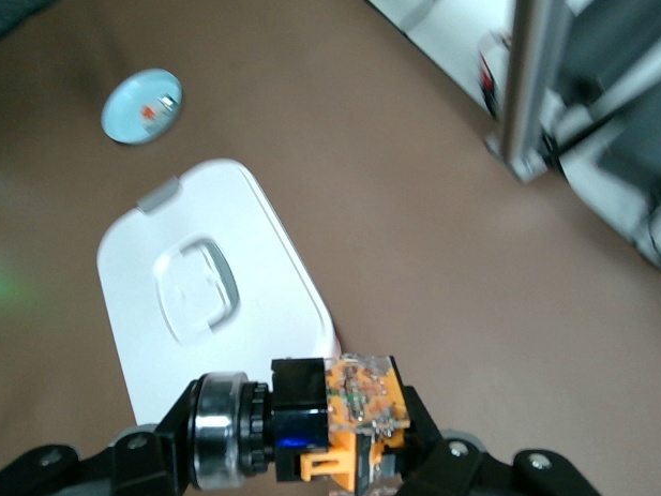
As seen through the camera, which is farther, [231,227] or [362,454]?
[231,227]

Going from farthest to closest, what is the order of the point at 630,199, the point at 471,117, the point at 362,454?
the point at 471,117 > the point at 630,199 > the point at 362,454

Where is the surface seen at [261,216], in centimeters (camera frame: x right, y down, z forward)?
(-8.2, -3.7, 49.7)

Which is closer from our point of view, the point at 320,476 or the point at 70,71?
the point at 320,476

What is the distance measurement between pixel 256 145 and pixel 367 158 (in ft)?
0.704

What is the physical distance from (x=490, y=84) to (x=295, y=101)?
340mm

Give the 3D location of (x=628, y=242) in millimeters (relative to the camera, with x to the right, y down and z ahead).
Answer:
(373, -7, 511)

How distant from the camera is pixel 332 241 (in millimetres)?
631

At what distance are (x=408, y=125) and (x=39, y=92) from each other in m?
0.948

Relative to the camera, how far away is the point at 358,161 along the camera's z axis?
67.6 cm

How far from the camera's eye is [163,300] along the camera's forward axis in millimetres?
489

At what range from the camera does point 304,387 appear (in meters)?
0.124

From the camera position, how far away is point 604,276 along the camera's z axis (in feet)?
1.650

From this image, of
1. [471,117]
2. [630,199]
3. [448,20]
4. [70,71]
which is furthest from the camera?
[70,71]

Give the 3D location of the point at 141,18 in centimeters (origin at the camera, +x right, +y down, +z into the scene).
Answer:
(-47.1, -57.3, 103.4)

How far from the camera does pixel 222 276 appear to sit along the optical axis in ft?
1.566

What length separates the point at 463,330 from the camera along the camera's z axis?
1.725ft

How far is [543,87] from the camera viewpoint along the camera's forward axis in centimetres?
45.9

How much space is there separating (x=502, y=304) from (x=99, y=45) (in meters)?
1.118

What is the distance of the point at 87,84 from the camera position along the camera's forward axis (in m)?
0.991

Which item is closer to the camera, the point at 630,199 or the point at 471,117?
the point at 630,199

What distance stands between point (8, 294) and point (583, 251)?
0.977 meters

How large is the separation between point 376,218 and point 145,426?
0.521m
